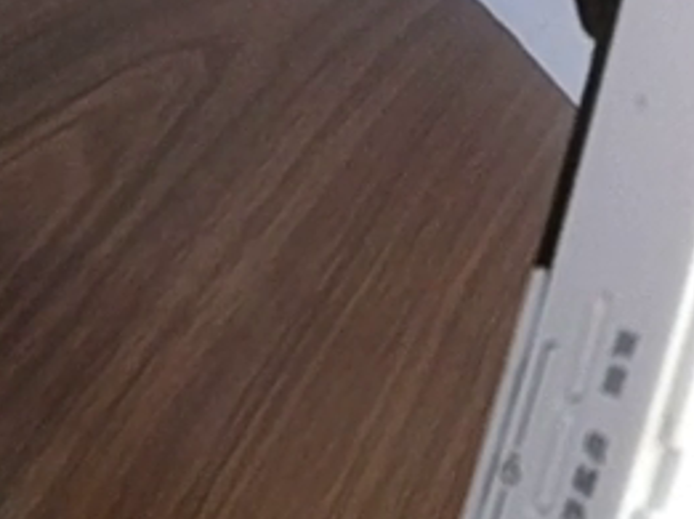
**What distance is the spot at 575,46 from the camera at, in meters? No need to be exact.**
0.57

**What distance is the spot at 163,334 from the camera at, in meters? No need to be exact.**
0.25

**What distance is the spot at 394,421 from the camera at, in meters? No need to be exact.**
0.29

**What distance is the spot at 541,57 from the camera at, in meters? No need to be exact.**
0.57

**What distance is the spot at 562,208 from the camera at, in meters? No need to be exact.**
0.09

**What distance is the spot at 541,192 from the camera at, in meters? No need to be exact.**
0.46

